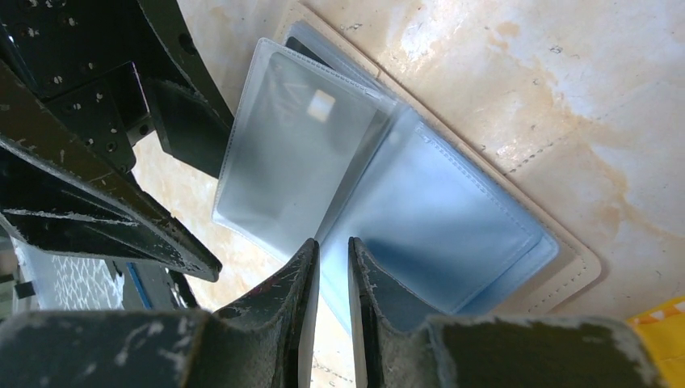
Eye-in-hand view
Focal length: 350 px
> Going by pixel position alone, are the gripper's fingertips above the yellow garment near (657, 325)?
yes
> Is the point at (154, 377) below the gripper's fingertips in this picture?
yes
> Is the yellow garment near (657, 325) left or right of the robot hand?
right
